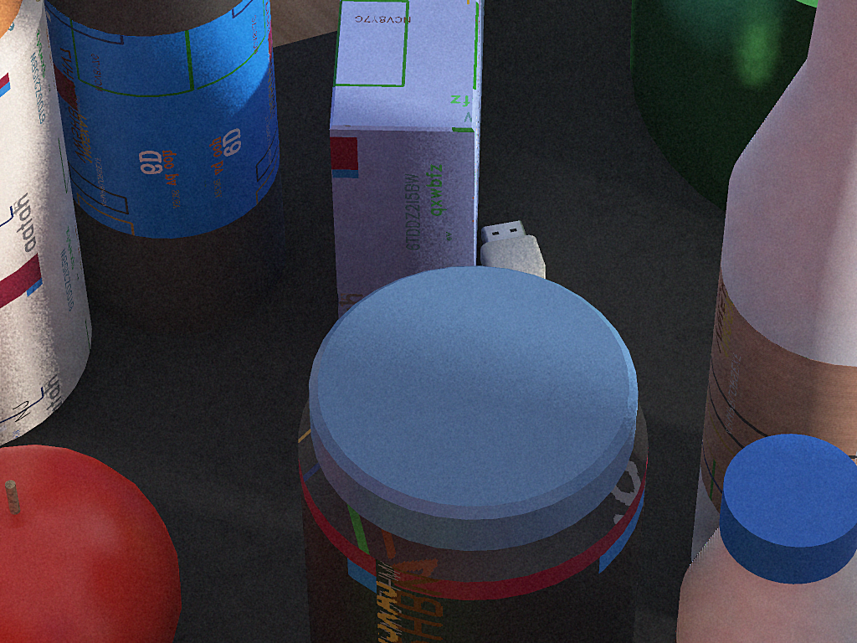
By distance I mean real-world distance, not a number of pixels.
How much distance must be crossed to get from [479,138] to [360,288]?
7.5cm

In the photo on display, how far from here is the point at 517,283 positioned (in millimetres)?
648

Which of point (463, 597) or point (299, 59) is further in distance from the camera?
point (299, 59)

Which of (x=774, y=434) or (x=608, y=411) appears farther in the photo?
(x=774, y=434)

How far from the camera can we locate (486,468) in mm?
614

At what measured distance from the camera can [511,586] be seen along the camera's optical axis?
622 mm

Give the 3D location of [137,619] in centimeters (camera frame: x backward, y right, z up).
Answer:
(-69.1, -7.0, -7.1)

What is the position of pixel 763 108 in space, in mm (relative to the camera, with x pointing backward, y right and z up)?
(-801, 93, 59)

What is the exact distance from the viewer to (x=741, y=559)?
1.996ft

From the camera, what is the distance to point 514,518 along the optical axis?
60.9 centimetres

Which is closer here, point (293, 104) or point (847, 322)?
point (847, 322)

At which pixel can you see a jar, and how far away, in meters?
(472, 466), 0.614 meters

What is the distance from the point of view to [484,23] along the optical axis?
2.944ft

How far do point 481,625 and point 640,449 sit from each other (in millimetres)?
53

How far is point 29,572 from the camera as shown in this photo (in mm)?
680

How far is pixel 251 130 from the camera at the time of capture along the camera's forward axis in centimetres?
77.1

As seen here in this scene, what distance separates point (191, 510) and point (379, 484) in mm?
171

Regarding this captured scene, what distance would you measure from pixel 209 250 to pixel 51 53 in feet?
0.29
